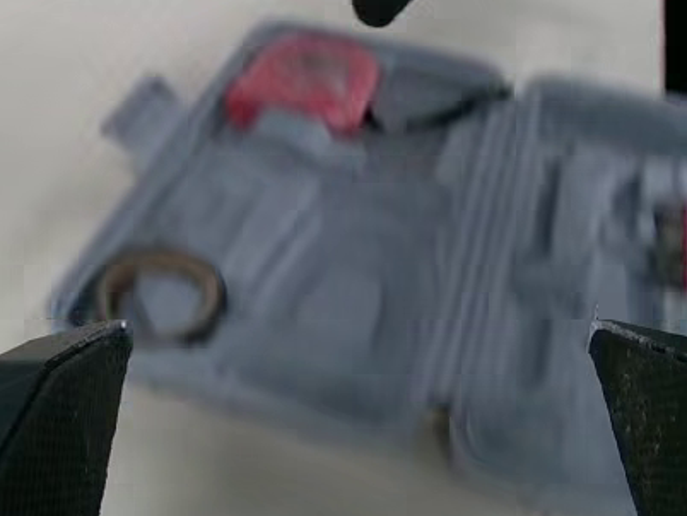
The depth of the spot at pixel (679, 234) is 26.2 centimeters.
Between the spot at pixel (525, 453) and the red tape measure near (298, 81), the lens is nearest to the spot at pixel (525, 453).
The estimated depth of the spot at pixel (16, 234) from the camera is 25.1 centimeters.
The spot at pixel (397, 422) is at a depth of 20.0 centimeters.
The distance from the spot at pixel (400, 233) to the red tape measure near (298, 81) is 9.4 centimeters.
Measured from the camera, the spot at pixel (400, 233) is 25.6 centimeters away.
In the comparison between the spot at pixel (106, 385) and the spot at pixel (675, 168), the closer to the camera is the spot at pixel (106, 385).
The Euclidean distance from the spot at pixel (397, 422) to the spot at pixel (675, 168) measures 17.1 centimeters.
